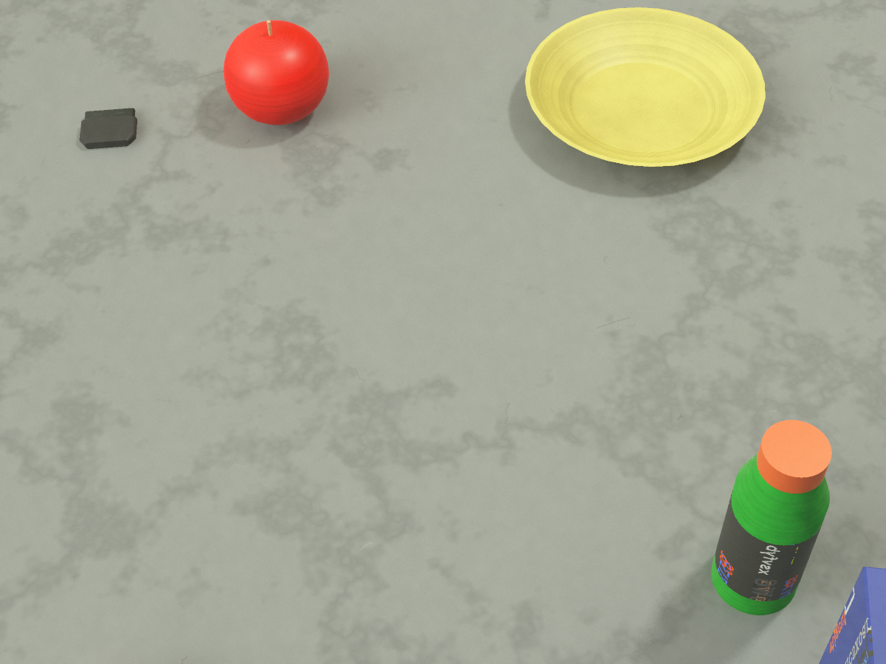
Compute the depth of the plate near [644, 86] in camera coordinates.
90.0 centimetres.

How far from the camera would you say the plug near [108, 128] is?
88.1 centimetres.

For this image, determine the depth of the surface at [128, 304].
79.6 centimetres.

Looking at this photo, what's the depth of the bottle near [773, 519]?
59.8 centimetres.

